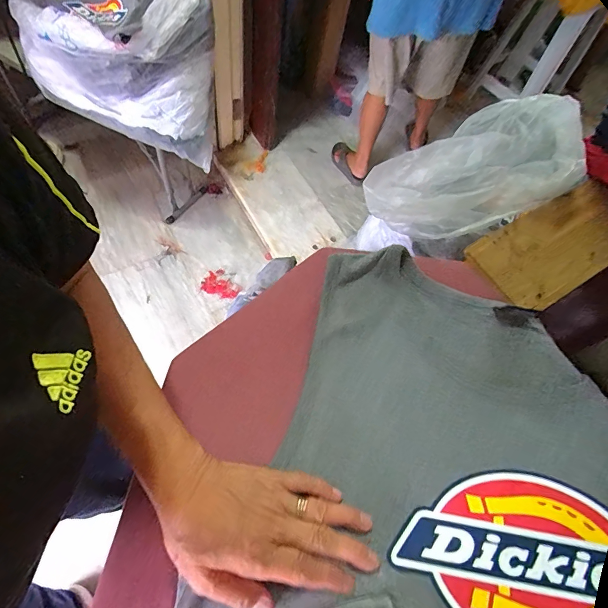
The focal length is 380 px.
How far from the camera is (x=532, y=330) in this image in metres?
0.422

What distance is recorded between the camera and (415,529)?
320 millimetres

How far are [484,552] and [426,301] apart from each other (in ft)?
0.793

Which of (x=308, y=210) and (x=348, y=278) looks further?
(x=308, y=210)

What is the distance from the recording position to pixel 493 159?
1051 millimetres

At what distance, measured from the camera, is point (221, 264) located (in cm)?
142.0

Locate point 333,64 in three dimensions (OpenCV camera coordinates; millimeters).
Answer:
(126, -1011, 1584)

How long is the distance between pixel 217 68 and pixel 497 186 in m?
1.032

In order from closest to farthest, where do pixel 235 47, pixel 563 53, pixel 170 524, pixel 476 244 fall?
pixel 170 524
pixel 476 244
pixel 235 47
pixel 563 53

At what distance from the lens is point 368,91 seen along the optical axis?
1.421m

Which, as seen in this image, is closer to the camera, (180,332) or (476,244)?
(476,244)

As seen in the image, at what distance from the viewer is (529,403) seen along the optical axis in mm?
381

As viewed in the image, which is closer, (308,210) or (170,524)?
(170,524)

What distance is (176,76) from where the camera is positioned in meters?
1.004

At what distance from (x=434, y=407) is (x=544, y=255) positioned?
2.601 ft

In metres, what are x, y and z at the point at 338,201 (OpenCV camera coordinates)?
(0.144, -0.431, 1.576)

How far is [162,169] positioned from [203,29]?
483 mm

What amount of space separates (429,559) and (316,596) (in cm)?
9.6

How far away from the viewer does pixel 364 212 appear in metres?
1.531

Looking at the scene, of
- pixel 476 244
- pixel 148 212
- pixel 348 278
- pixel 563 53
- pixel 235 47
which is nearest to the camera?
pixel 348 278

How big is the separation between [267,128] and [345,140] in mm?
359

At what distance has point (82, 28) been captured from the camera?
895 millimetres

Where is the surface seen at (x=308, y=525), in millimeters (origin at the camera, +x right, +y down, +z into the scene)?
(3, 174, 296)
